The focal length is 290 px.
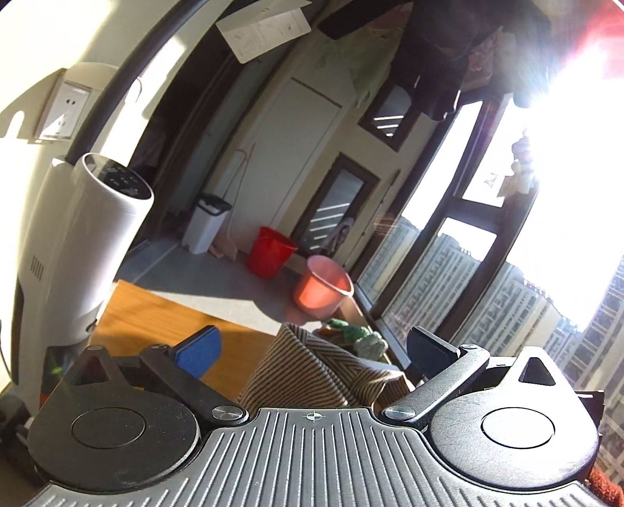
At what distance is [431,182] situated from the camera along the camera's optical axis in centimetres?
229.9

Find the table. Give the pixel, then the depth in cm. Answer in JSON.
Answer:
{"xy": [156, 324], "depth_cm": 32.4}

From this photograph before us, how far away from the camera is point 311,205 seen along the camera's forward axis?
2.512 metres

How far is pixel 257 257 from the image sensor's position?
89.45 inches

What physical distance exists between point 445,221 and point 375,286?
2.641ft

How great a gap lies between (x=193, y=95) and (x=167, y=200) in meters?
0.684

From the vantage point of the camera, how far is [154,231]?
1.645 m

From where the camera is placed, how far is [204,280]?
1.841 metres

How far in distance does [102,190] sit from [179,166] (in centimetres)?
140.7

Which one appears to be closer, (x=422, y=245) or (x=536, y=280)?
(x=536, y=280)

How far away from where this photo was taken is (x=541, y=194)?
1.144 metres

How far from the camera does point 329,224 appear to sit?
2.588 meters

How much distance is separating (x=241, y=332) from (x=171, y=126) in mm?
1859

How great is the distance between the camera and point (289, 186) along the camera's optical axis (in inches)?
95.19

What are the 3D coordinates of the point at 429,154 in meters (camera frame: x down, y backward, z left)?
(-0.926, -2.423, -1.080)

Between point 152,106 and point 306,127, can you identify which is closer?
point 152,106

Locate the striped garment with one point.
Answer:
(312, 374)

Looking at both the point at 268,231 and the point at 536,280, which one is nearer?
the point at 536,280

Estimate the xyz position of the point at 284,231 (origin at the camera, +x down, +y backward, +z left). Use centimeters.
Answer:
(-21.2, -253.9, 24.0)
